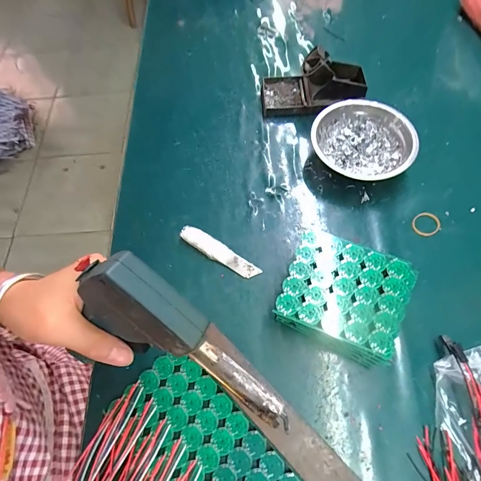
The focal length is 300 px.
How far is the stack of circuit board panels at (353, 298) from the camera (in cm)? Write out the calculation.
Endpoints: (284, 279), (402, 321)
Physical span ≈ 12.9 cm
Span in pixels = sqrt((402 - 284)^2 + (321 - 279)^2) = 125 px
Distance = focal length * physical span / span in pixels = 300 * 12.9 / 125 = 31.0 cm
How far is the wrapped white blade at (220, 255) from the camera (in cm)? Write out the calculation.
Endpoints: (182, 228), (255, 276)
Physical span ≈ 10.3 cm
Span in pixels = sqrt((255 - 182)^2 + (276 - 228)^2) = 87 px
Distance = focal length * physical span / span in pixels = 300 * 10.3 / 87 = 35.5 cm
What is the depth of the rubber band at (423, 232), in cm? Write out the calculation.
Endpoints: (411, 225), (441, 225)
Physical span ≈ 3.6 cm
Span in pixels = 441 - 411 = 30 px
Distance = focal length * physical span / span in pixels = 300 * 3.6 / 30 = 36.0 cm
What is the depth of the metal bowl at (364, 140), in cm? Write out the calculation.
Endpoints: (311, 140), (419, 140)
Physical span ≈ 14.3 cm
Span in pixels = 419 - 311 = 108 px
Distance = focal length * physical span / span in pixels = 300 * 14.3 / 108 = 39.7 cm
